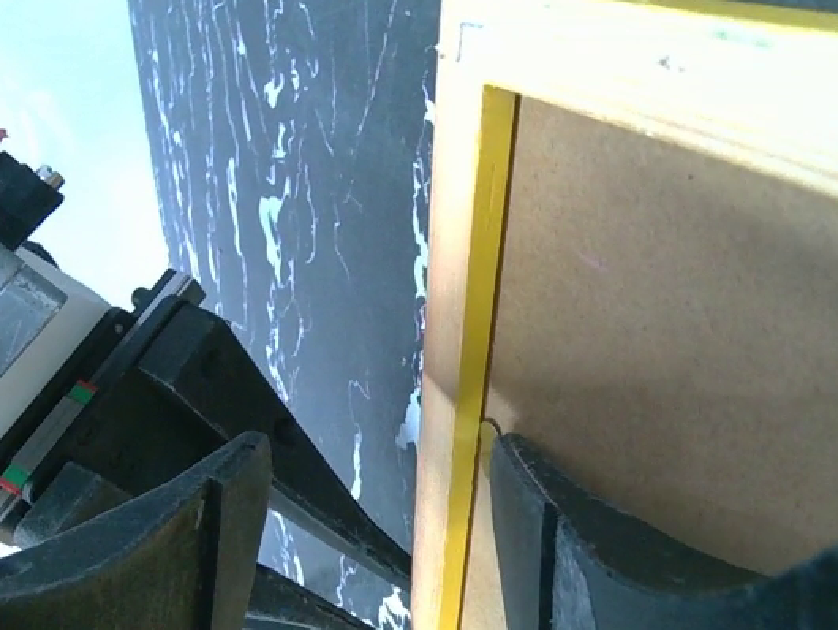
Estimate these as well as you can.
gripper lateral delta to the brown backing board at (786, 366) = 0.056 m right
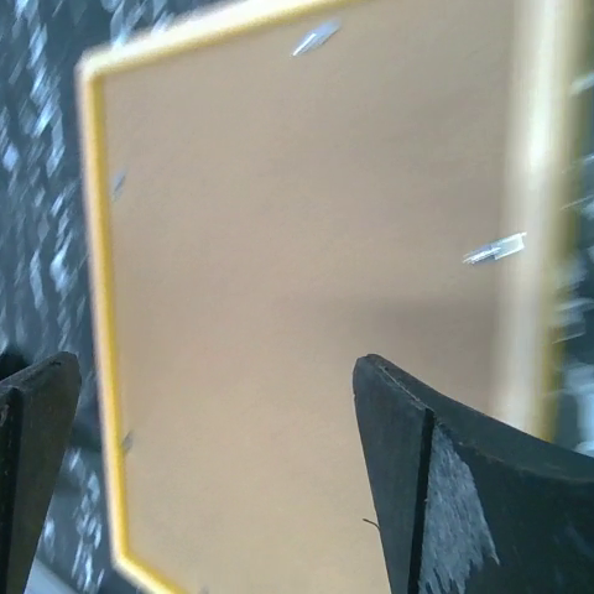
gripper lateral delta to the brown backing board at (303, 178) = 0.045 m right
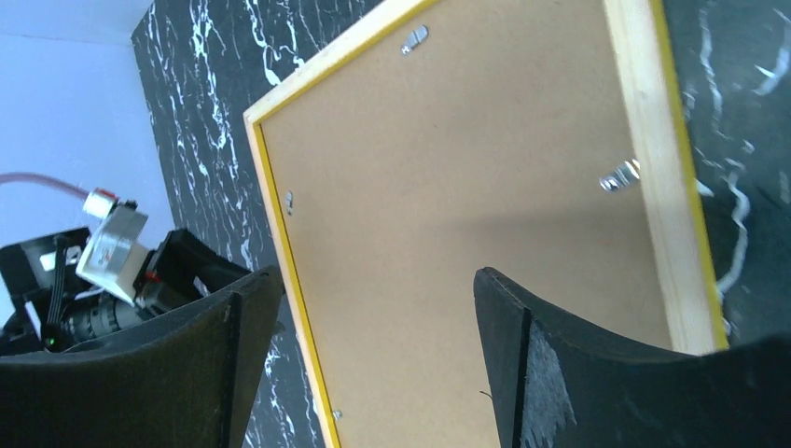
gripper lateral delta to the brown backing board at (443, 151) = 0.039 m right
